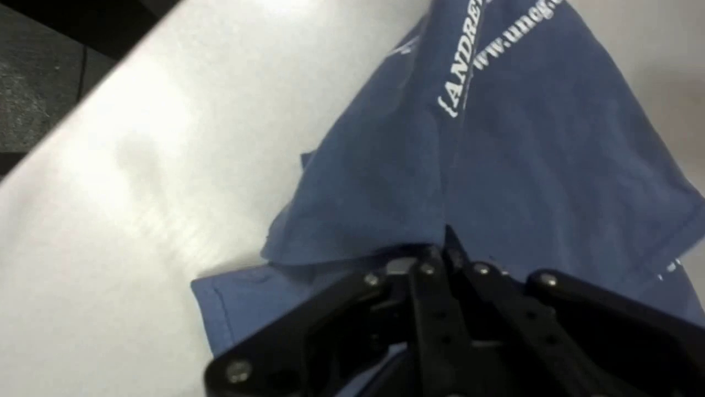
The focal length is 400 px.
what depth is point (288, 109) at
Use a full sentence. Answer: The camera is separated from point (288, 109) by 243 mm.
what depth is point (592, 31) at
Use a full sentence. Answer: The camera is separated from point (592, 31) by 263 mm.
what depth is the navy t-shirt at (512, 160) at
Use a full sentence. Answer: The camera is separated from the navy t-shirt at (512, 160) by 245 mm.
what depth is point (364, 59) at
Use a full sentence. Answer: The camera is separated from point (364, 59) by 245 mm.
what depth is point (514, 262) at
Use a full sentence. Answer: The camera is separated from point (514, 262) by 241 mm.
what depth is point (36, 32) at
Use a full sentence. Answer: The camera is separated from point (36, 32) by 895 mm.
